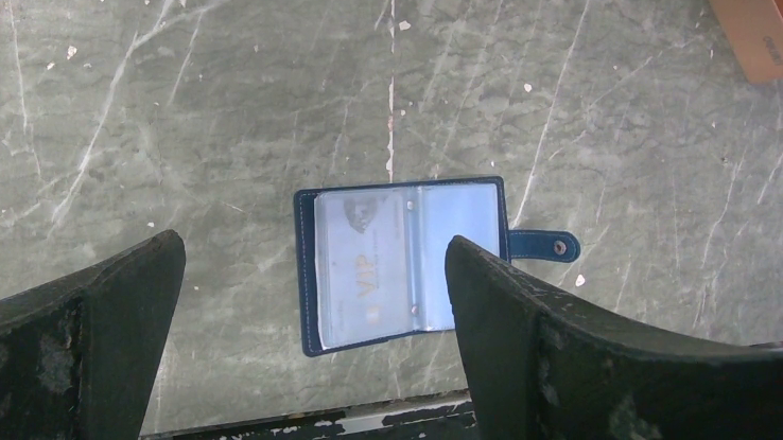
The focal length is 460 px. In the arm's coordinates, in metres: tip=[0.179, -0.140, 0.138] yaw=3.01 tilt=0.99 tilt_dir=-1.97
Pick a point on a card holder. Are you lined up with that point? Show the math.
Card holder: pixel (375, 230)
Where the gripper would land if lowered vertically: (238, 227)
Offset right in the image ≈ 0.085 m
Offset up in the image ≈ -0.002 m
Image right, in the arm's axes = (cos(yaw), sin(yaw)) = (cos(3.01), sin(3.01)) = (-0.991, 0.131)
Image up, in the arm's axes = (-sin(yaw), cos(yaw)) = (-0.131, -0.991)
Move = offset right * image right + offset up * image up = 0.085 * (-0.991, 0.131) + (-0.002) * (-0.131, -0.991) = (-0.084, 0.013) m
Target = tip + move = (0.179, -0.140) + (-0.084, 0.013) = (0.095, -0.127) m
Distance to move = sqrt((-0.084)^2 + 0.013^2) = 0.085 m
Lined up (within 0.02 m)? 0.085 >= 0.02, so no
